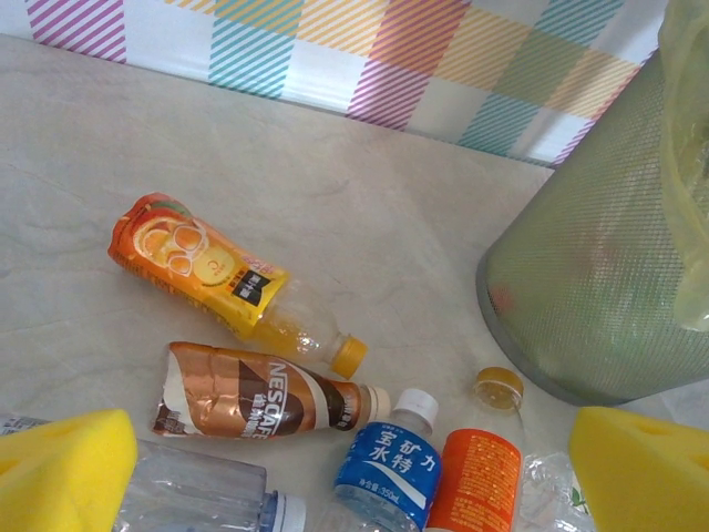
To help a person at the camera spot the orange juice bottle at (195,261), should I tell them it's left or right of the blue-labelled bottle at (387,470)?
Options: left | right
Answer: left
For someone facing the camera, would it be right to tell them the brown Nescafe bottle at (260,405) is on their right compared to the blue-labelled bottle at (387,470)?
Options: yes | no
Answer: yes
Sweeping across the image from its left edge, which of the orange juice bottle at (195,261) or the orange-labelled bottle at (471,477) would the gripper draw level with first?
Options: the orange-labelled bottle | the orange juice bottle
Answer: the orange juice bottle
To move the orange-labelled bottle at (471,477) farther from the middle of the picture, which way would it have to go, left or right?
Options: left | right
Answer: right
